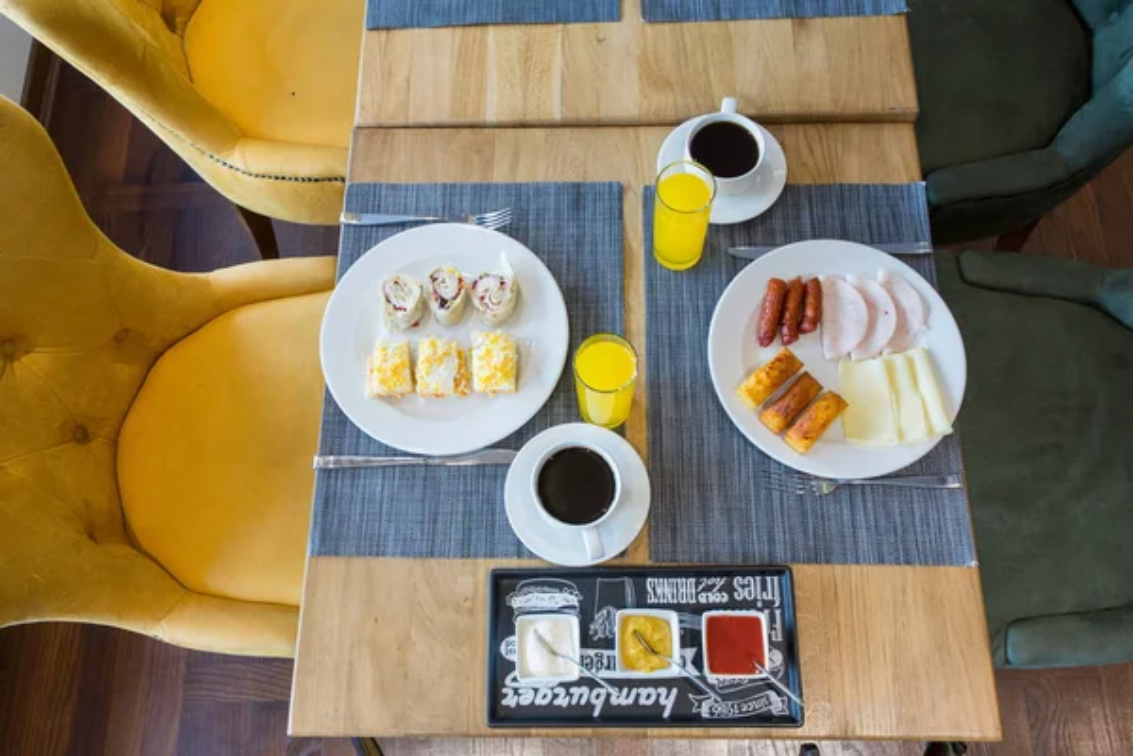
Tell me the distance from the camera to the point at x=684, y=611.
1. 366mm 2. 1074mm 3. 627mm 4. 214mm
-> 2
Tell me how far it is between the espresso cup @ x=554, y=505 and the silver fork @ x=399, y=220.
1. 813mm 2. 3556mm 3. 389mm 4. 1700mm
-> 3
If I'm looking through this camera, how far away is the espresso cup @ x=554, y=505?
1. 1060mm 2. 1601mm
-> 1
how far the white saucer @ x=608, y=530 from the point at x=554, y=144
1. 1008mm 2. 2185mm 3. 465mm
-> 3
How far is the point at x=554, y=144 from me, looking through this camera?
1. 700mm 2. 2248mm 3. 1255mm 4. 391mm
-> 3
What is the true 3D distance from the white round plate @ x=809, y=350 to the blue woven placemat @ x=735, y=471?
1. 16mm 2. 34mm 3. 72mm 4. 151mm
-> 4
